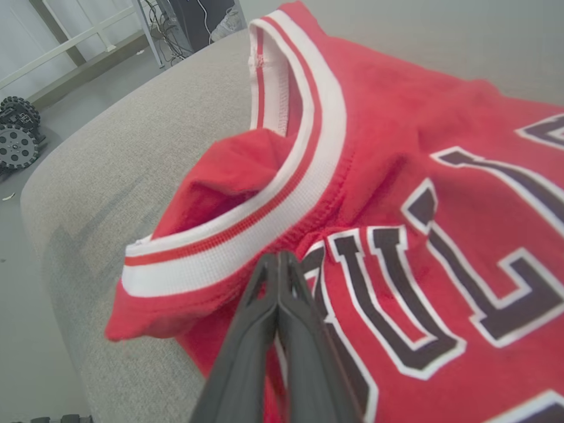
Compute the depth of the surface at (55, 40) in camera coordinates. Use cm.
187.8 centimetres
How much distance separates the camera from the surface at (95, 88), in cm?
188.4 centimetres
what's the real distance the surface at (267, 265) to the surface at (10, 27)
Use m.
2.602 metres
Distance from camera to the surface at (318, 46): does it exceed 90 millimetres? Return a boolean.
true
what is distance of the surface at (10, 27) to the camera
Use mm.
1726 millimetres
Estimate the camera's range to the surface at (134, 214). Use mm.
227 millimetres
